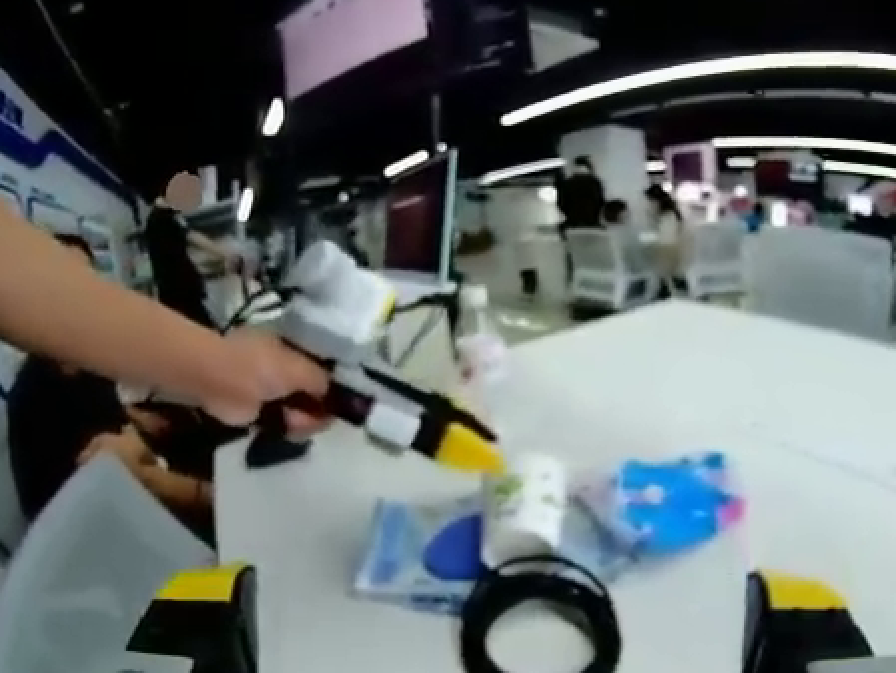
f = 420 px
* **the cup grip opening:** 6.0 centimeters
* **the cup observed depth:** 29.1 centimeters
